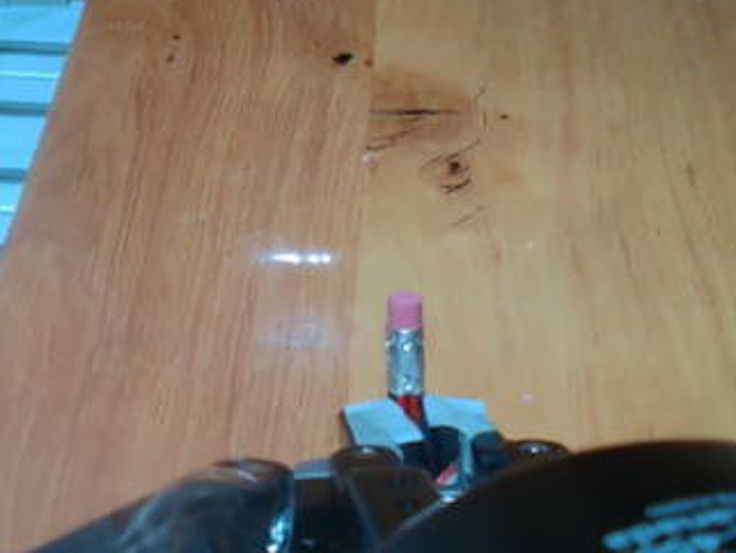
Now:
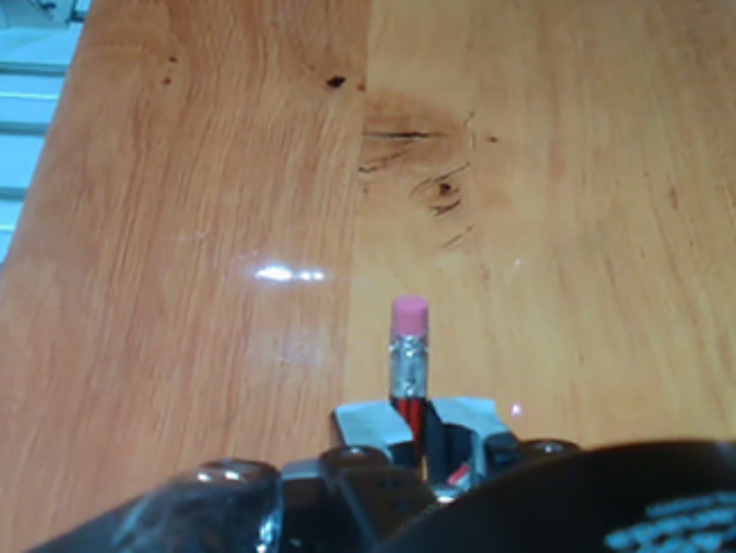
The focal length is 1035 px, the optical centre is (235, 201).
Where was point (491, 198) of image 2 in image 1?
[503, 176]
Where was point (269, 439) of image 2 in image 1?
[274, 425]
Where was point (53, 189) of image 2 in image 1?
[54, 169]
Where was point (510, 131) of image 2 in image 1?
[521, 107]
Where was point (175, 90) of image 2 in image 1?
[178, 68]
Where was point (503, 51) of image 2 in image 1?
[514, 25]
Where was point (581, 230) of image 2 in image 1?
[595, 208]
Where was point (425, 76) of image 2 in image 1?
[434, 52]
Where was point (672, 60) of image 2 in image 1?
[690, 33]
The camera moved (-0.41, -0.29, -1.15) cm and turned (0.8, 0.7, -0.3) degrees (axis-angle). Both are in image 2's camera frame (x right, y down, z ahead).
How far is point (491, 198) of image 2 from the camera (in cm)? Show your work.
Same point in image 1: (503, 176)
Lens distortion: small
With the camera's turn undone = (503, 176) rotated by (-0.8, -0.7, 0.3) degrees = (490, 192)
Parallax in y = 192 − 198 = -6 px, too small to triangulate
Estimated depth ≈ 49.3 cm
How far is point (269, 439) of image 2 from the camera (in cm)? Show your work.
Same point in image 1: (274, 425)
Lens distortion: small
With the camera's turn undone = (274, 425) rotated by (-0.8, -0.7, 0.3) degrees = (260, 440)
Parallax in x = 260 − 269 = -9 px, too small to triangulate
Estimated depth ≈ 42.5 cm
